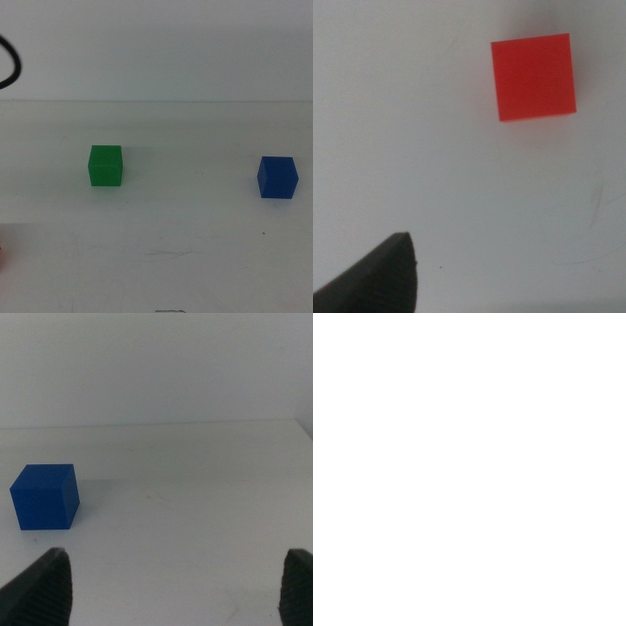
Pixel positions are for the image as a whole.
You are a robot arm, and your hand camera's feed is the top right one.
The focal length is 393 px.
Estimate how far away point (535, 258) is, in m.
0.299
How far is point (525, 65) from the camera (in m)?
0.241
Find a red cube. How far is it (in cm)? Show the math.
Location: (534, 76)
Opposite edges: (529, 37), (538, 117)
Apparent size = √((538 − 529)² + (117 − 37)²) = 81 px
Real size ≈ 4.9 cm
Distance from the camera = focal length × real size / apparent size = 393 × 4.9 / 81 = 23.8 cm
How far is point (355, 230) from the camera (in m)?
0.299
